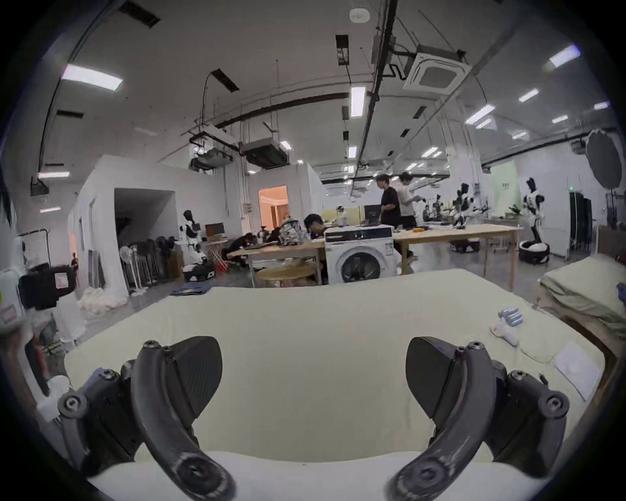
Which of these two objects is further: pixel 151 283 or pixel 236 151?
pixel 236 151

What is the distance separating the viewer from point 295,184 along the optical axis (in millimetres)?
6397

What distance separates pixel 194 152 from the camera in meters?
4.847

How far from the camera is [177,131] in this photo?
4.618m

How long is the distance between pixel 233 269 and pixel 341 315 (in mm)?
4323

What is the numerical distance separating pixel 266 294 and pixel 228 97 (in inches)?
247.39

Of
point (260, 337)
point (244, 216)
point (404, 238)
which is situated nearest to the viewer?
point (260, 337)

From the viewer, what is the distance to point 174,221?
4228 mm

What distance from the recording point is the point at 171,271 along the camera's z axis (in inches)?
156.93

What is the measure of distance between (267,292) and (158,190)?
4.945 m

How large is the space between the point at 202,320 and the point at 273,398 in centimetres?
57.8

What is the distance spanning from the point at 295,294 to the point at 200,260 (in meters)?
3.478

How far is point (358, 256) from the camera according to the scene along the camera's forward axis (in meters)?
1.584

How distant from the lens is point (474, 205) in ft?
10.015

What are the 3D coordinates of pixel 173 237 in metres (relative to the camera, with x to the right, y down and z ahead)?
(-3.576, -0.333, 3.908)

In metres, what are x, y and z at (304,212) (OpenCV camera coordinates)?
(-0.285, -1.358, 6.527)

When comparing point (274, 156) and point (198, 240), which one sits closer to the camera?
point (198, 240)

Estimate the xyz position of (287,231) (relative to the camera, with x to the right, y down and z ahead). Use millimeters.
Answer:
(-253, -187, 1863)

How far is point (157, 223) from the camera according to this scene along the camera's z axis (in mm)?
4347

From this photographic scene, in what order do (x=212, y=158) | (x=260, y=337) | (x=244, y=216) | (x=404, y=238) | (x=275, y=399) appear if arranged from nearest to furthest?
(x=275, y=399) → (x=260, y=337) → (x=404, y=238) → (x=212, y=158) → (x=244, y=216)

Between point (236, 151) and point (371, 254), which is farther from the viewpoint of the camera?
point (236, 151)

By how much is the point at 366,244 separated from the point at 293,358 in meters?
1.214

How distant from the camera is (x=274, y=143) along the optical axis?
4944 millimetres
